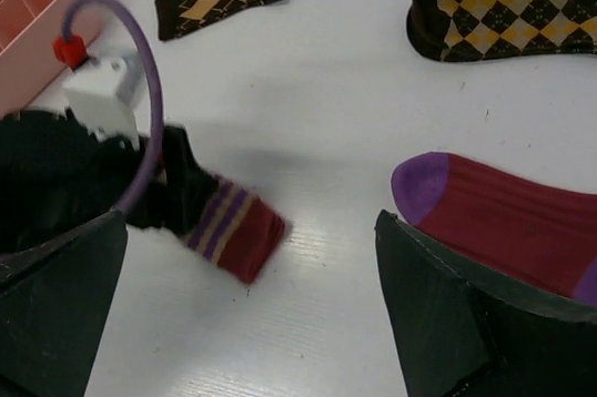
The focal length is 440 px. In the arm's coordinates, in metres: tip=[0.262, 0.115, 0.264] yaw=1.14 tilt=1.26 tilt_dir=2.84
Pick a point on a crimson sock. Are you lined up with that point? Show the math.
Crimson sock: at (239, 232)
Spot straight below the gripper: (373, 290)
Gap right in the image: about -0.114 m
Gap up in the image: about 0.054 m
Image right, in the arm's axes = (cos(yaw), sin(yaw)) = (cos(1.14), sin(1.14)) = (0.418, 0.909)
Image up, in the arm's axes = (-sin(yaw), cos(yaw)) = (-0.909, 0.418)
Move = gap right * image right + gap up * image up = -0.114 * (0.418, 0.909) + 0.054 * (-0.909, 0.418) = (-0.097, -0.081) m
Goal = tip + move = (0.262, 0.115) + (-0.097, -0.081) = (0.165, 0.034) m
Distance to move = sqrt((-0.097)^2 + (-0.081)^2) = 0.126 m
Lined up (within 0.02 m)? 0.126 >= 0.02, so no
